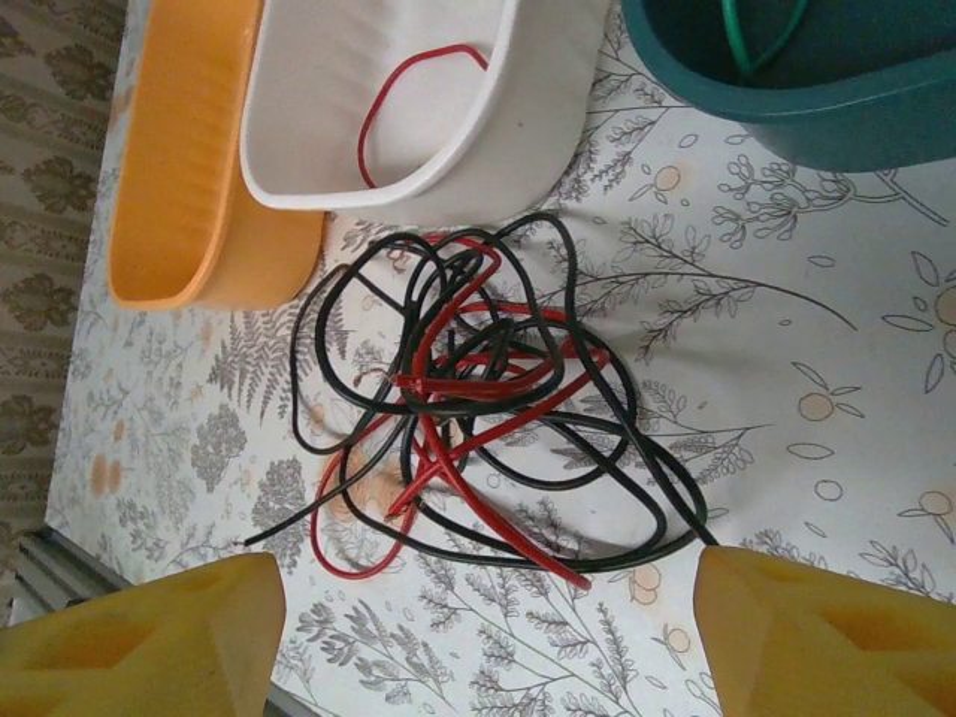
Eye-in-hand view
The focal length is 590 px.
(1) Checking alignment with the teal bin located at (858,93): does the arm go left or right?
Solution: Right
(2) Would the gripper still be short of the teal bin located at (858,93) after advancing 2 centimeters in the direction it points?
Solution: Yes
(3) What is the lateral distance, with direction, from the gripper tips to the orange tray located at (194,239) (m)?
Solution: 0.200 meters left
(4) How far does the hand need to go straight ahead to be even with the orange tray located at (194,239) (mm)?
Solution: Around 336 millimeters
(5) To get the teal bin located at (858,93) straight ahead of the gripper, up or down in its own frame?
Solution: Up
